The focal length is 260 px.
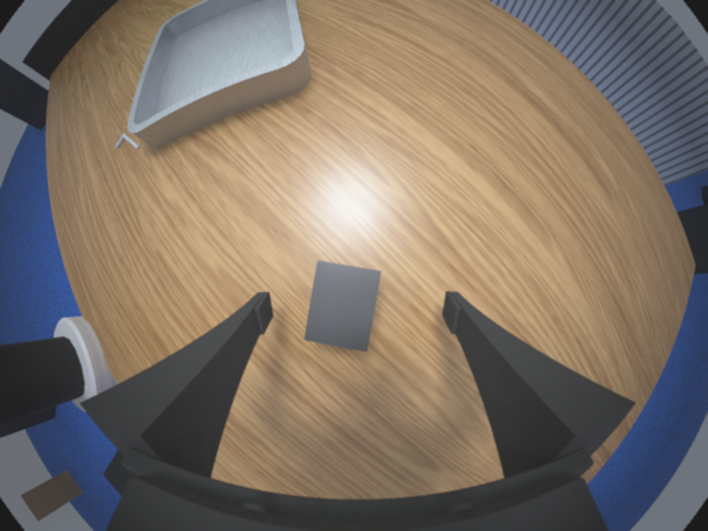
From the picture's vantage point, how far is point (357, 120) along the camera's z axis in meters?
0.146

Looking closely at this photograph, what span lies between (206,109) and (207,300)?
0.126 meters

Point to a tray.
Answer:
(216, 58)

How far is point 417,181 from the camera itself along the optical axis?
14.2 cm

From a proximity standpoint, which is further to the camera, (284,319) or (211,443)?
(284,319)

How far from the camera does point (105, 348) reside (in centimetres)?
14.3

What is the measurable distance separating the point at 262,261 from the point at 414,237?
0.086 m

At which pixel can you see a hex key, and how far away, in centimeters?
(129,141), 15.1 centimeters

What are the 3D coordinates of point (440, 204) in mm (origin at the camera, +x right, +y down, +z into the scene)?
(49, -35, 141)

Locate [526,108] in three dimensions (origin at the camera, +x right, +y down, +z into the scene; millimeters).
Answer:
(130, -118, 143)

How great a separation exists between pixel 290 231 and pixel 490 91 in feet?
0.567

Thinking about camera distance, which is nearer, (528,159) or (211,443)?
(211,443)

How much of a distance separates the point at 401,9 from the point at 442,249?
223mm

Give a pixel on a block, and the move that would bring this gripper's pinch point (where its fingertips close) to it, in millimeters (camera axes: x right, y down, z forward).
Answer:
(342, 306), offset (-7, 0, -6)

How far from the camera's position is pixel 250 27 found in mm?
155

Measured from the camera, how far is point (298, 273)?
0.462ft

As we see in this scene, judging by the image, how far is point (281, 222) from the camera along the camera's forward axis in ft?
0.469

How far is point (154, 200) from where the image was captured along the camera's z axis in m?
0.148

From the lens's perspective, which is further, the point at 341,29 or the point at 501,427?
the point at 341,29

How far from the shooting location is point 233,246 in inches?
5.64
